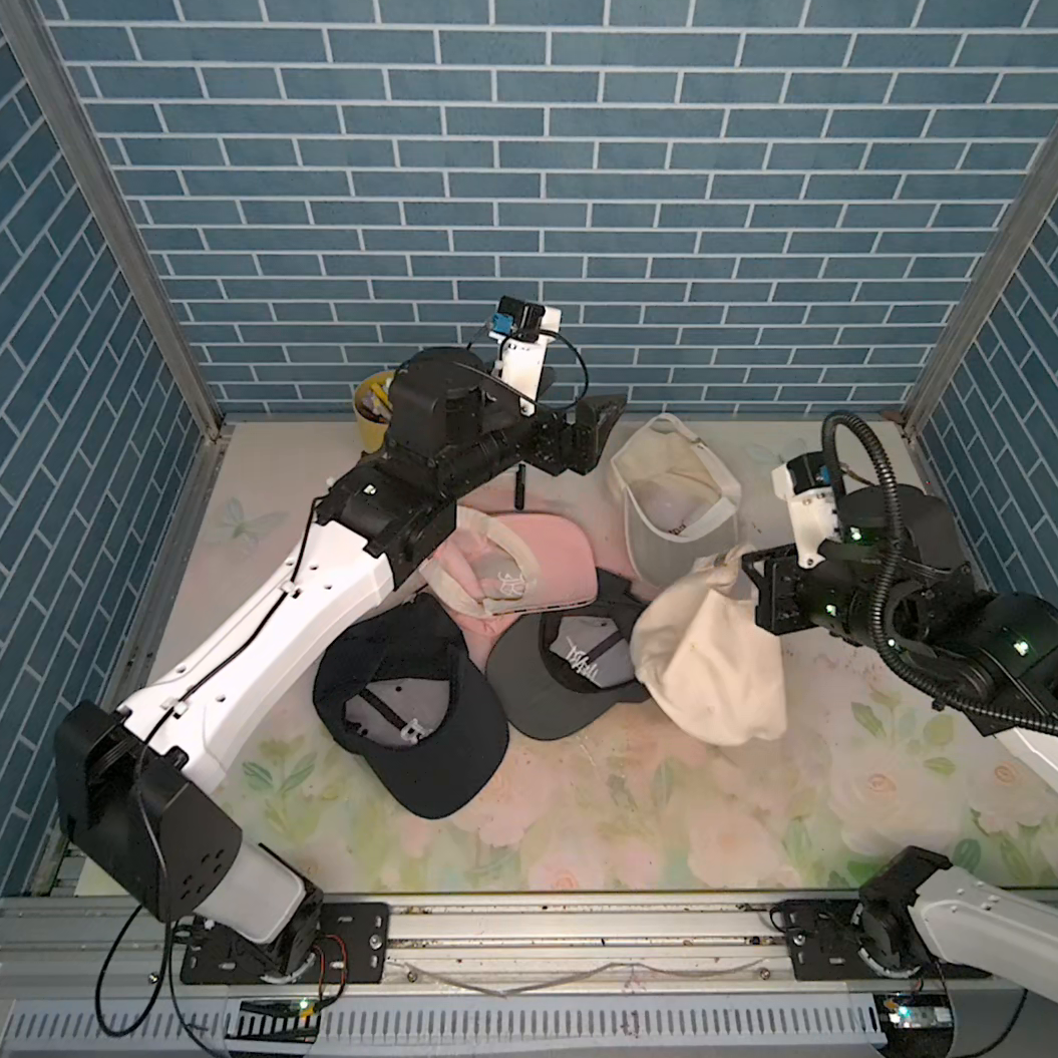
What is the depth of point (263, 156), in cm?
92.6
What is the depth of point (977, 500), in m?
1.117
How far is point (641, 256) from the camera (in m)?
1.037
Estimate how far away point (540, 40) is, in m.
0.824
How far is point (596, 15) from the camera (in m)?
0.801
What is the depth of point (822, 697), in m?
0.930
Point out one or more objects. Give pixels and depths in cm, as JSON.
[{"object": "black baseball cap", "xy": [468, 725], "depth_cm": 87.9}]
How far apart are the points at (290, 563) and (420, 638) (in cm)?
43.8
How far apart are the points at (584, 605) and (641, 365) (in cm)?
44.3
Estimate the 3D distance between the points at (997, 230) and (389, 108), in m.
0.824
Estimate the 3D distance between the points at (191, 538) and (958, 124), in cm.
117.6
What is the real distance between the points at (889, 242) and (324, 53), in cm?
76.8
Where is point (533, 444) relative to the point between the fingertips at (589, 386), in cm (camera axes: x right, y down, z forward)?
-5.3, 5.9, -7.1
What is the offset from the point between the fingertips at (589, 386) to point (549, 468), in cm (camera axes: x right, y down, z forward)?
-4.0, 8.0, -6.2
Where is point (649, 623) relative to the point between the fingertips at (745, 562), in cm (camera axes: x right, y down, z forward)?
-8.1, 7.2, 7.1
